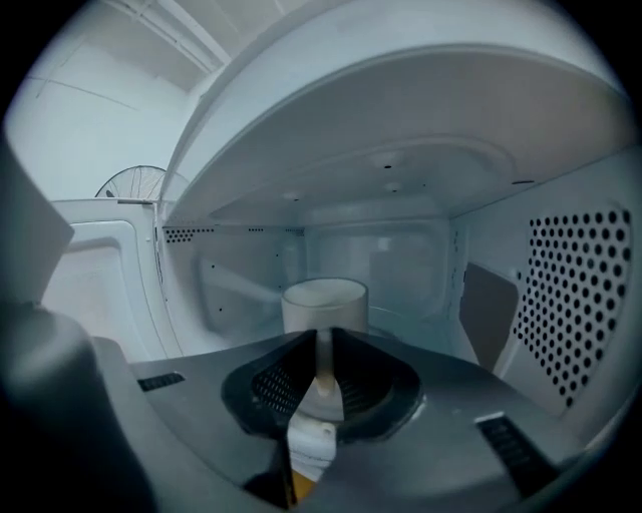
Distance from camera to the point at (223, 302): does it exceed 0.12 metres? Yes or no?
yes
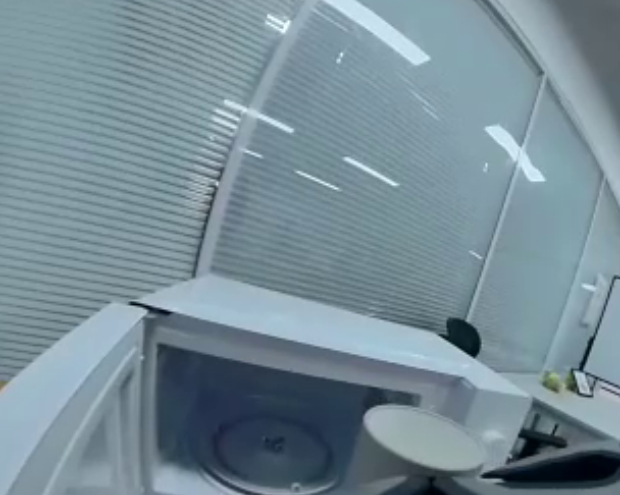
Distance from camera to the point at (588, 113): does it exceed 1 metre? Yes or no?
yes
